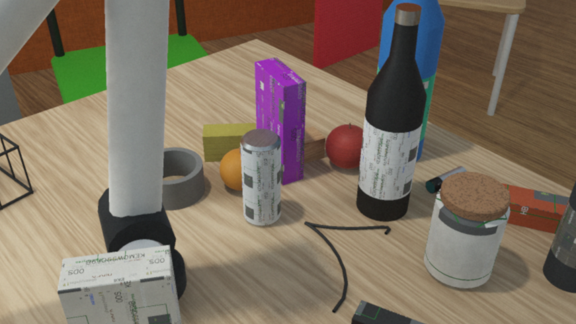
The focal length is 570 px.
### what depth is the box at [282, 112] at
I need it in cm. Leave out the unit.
80.5

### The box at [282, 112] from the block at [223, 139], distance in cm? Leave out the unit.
14.3

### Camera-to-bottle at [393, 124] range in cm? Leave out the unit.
72.0

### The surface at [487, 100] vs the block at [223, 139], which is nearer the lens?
block at [223, 139]

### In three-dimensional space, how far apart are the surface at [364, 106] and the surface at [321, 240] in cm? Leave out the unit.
38.0

